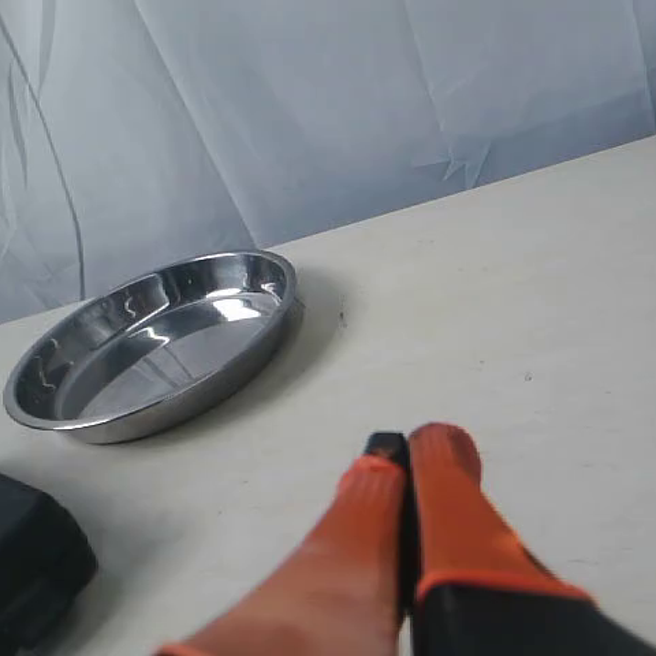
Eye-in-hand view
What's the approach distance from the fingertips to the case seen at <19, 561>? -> 0.177 meters
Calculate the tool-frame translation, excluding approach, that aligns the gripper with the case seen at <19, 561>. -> left: 0.196 meters, down: 0.171 meters
